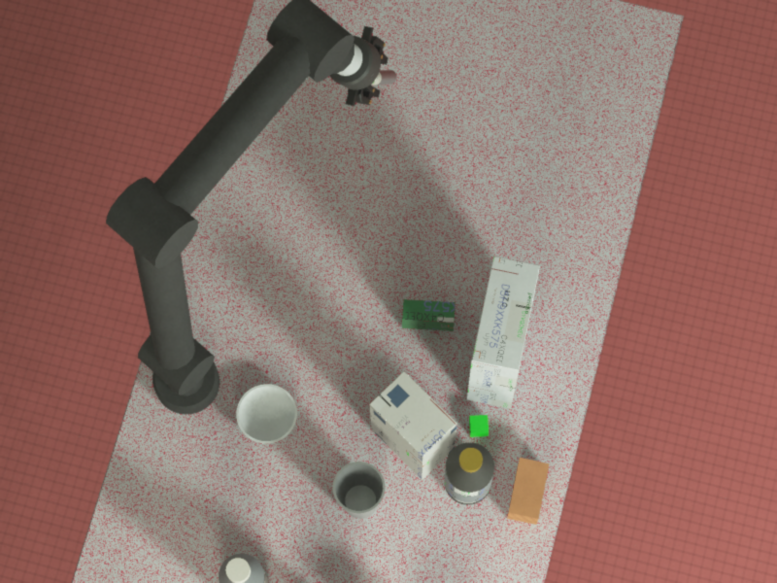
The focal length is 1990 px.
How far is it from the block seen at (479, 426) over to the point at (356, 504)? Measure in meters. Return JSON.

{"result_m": 0.20}

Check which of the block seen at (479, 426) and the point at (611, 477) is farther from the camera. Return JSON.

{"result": "point at (611, 477)"}

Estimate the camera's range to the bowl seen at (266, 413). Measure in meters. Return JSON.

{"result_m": 2.74}

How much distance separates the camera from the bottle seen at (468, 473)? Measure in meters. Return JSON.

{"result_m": 2.59}

